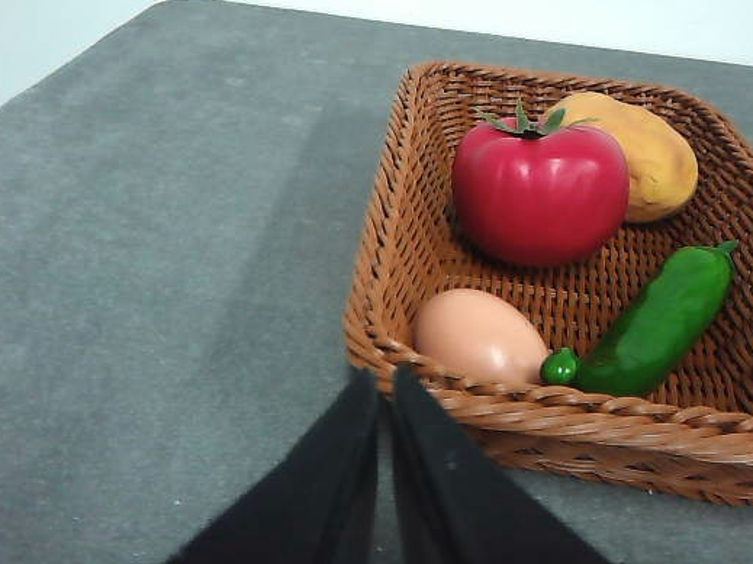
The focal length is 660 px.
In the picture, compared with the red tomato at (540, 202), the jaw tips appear lower.
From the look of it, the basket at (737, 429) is 19.7 centimeters from the camera.
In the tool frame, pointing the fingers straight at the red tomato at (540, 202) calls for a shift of 6.9 centimeters right and 2.3 centimeters down.
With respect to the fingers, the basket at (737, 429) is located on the right.
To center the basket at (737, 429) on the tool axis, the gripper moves 10.4 centimeters right and 5.4 centimeters down.
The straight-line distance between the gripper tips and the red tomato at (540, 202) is 19.4 centimeters.
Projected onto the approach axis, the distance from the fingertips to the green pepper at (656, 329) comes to 13.2 centimeters.
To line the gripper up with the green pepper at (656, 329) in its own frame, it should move 10.9 centimeters right and 6.2 centimeters down.
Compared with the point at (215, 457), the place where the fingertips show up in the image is higher.
